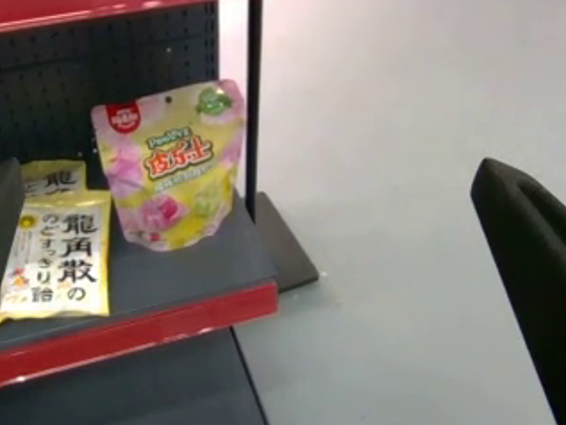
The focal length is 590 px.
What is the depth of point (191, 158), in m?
0.686
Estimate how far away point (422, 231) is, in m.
1.559
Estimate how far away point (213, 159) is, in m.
0.697
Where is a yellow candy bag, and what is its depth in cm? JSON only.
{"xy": [172, 136], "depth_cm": 66.2}
